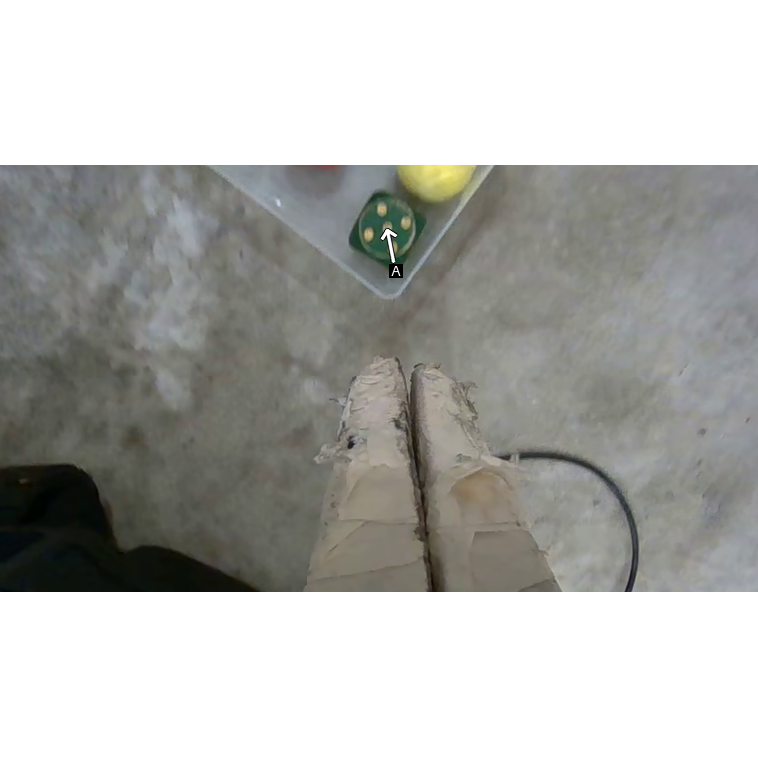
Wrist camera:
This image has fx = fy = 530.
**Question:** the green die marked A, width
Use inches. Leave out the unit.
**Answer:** 1.9

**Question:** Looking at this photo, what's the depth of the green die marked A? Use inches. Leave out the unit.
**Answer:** 16.3

